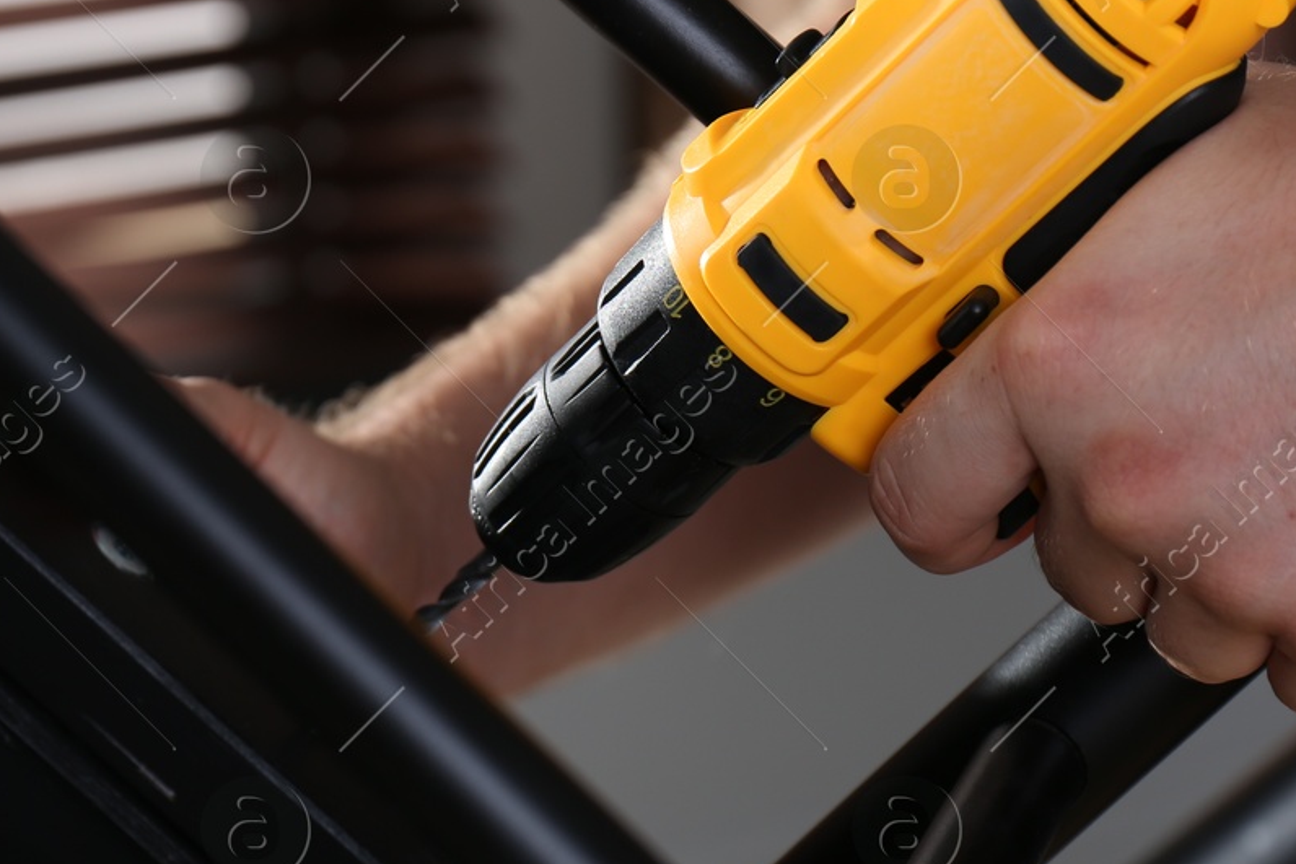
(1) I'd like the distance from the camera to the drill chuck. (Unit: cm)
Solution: 58.0 cm.
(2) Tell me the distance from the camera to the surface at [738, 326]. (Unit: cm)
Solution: 56.2 cm.
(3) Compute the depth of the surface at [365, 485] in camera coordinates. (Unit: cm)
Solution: 71.5 cm.
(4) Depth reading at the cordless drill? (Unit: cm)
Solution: 54.6 cm.
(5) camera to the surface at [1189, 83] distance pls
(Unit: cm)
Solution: 53.9 cm.
